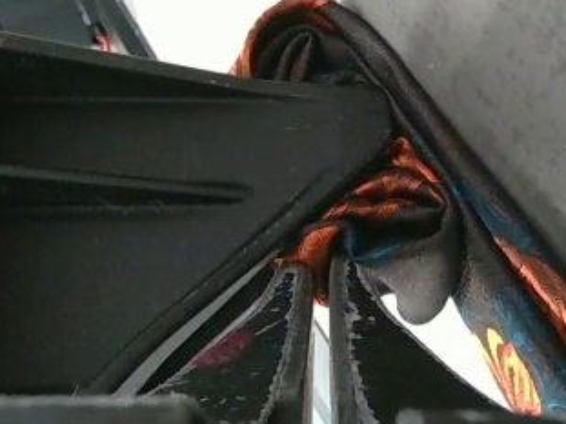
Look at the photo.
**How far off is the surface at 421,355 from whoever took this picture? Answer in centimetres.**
9.1 cm

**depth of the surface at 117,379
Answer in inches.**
4.7 in

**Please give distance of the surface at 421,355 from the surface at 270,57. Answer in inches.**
3.3 in

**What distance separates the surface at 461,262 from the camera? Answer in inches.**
5.5 in

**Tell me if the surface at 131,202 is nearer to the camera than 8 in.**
yes

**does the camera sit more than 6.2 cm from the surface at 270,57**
yes

